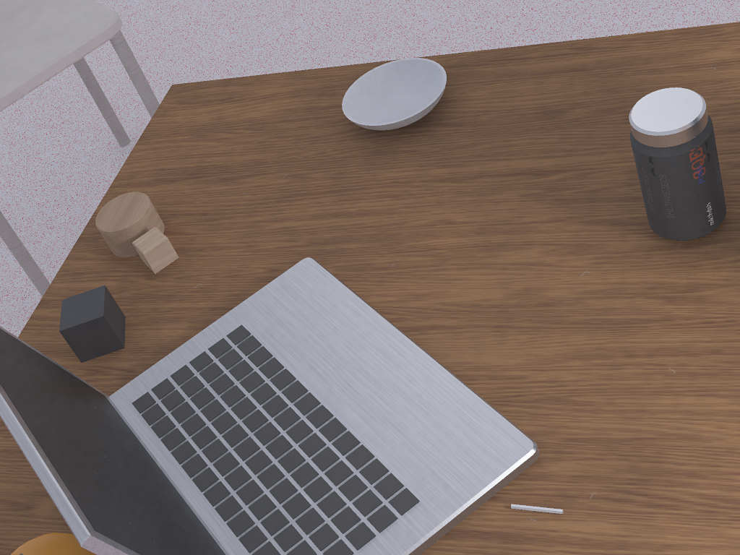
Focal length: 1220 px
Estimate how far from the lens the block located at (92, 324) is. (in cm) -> The distance from the camera to the block located at (92, 324) is 104.8 centimetres.
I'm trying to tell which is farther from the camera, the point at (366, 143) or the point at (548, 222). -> Comparing the point at (366, 143) with the point at (548, 222), the object at greater depth is the point at (366, 143).
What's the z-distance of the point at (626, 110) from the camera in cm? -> Looking through the camera, the point at (626, 110) is about 108.7 centimetres away.
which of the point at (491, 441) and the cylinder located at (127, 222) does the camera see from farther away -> For the point at (491, 441) versus the cylinder located at (127, 222), the deeper object is the cylinder located at (127, 222).
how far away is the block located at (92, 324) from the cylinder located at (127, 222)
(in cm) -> The cylinder located at (127, 222) and the block located at (92, 324) sit about 13.5 centimetres from each other.
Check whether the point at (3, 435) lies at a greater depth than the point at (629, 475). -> yep
